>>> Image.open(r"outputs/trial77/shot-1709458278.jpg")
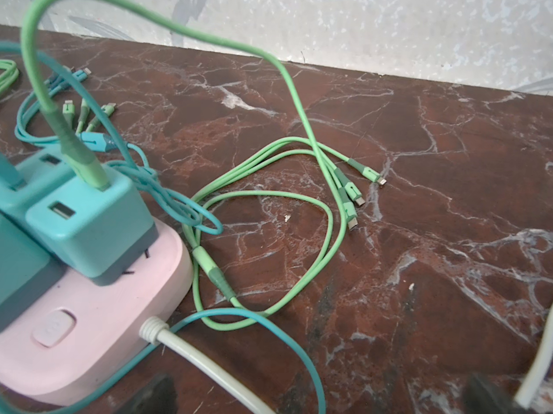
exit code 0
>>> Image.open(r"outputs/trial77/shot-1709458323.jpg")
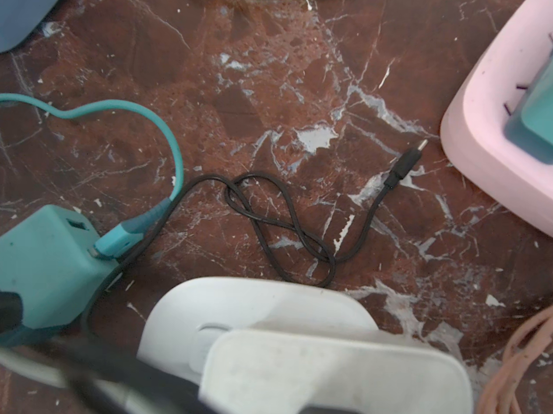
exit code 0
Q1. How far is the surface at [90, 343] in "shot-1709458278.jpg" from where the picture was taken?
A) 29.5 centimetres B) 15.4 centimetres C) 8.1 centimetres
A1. B

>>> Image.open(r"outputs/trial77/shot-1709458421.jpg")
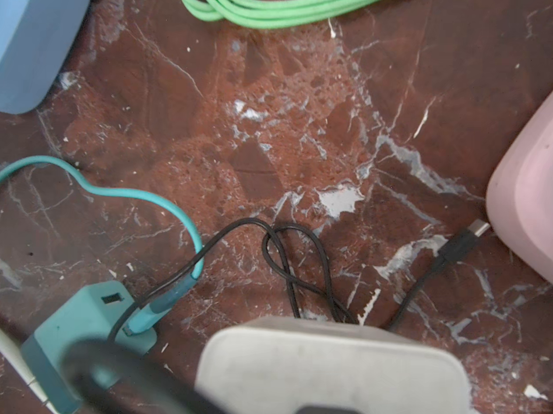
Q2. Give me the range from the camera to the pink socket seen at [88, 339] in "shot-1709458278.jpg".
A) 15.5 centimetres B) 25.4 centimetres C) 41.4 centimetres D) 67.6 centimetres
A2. A

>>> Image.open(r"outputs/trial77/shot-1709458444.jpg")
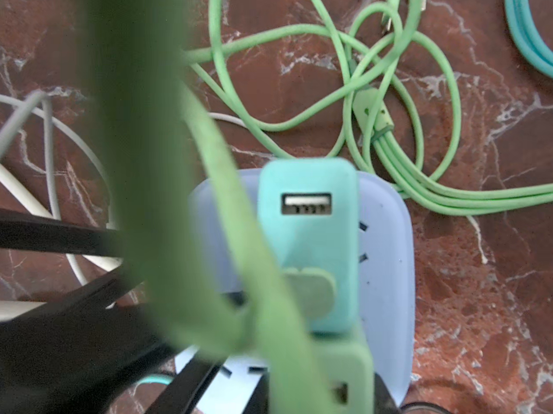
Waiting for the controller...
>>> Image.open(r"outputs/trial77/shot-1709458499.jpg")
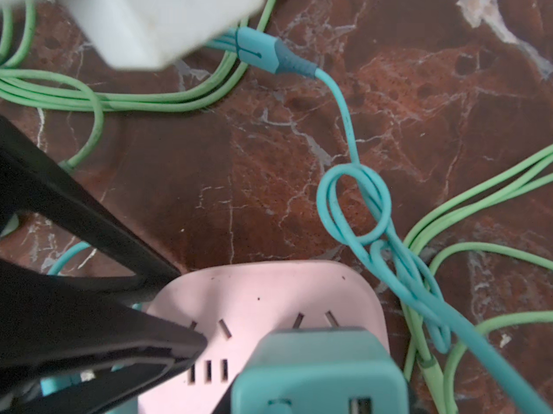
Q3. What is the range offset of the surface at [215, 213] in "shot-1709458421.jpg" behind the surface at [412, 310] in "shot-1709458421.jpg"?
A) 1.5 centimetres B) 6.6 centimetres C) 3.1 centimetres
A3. C

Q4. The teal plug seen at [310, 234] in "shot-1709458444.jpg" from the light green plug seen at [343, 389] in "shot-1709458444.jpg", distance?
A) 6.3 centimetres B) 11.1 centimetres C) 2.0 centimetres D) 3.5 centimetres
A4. D

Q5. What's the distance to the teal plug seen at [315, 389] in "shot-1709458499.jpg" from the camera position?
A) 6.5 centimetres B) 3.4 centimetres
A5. A

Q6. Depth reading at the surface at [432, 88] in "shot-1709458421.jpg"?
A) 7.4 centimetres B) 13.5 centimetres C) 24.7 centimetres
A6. B

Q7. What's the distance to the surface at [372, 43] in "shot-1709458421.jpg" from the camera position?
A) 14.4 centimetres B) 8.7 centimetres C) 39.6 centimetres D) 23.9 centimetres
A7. A

